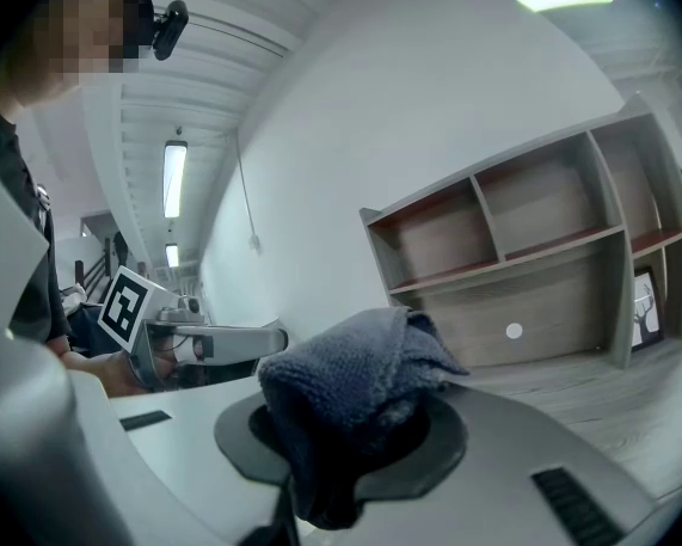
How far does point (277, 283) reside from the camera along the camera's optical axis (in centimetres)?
122.8

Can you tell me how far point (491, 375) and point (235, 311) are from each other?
2438 mm

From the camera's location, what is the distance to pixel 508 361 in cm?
40.8

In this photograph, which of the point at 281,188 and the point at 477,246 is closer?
the point at 477,246

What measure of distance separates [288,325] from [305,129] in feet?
4.042

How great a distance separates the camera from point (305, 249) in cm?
97.3

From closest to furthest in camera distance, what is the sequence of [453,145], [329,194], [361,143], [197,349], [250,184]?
1. [197,349]
2. [453,145]
3. [361,143]
4. [329,194]
5. [250,184]

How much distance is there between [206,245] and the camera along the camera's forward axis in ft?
9.130

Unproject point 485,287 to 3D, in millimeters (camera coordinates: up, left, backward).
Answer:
(-41, -427, -446)

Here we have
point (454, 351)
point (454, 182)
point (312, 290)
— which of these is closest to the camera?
point (454, 182)

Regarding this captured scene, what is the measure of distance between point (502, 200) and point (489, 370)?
515mm

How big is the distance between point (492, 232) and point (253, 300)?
174.2cm

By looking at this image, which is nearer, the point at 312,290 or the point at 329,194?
the point at 329,194

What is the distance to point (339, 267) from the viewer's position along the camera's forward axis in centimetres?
83.2

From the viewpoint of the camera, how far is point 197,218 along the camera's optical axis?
260.8cm

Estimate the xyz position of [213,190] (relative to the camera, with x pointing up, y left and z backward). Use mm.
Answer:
(1161, 1796, -2130)

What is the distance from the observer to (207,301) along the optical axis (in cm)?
367.6

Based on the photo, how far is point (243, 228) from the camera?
1512mm

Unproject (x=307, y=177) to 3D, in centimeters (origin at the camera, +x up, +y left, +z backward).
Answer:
(49.8, 17.6, -87.6)

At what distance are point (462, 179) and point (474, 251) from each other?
216 mm

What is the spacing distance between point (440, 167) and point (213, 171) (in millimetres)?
2577

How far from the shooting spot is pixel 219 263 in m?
2.275
